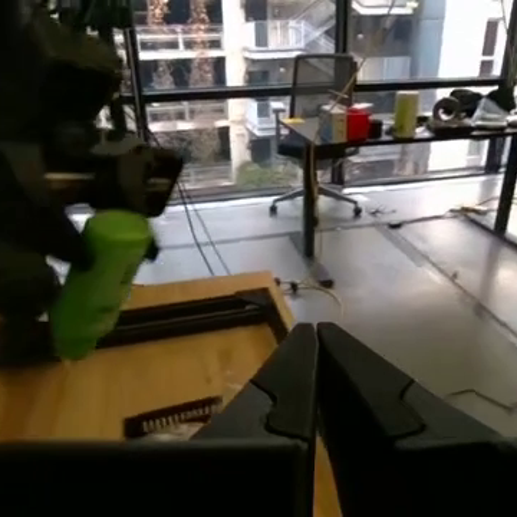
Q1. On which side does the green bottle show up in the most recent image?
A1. Left.

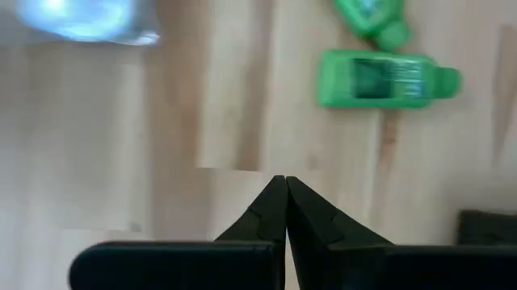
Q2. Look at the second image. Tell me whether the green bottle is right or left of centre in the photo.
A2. Right.

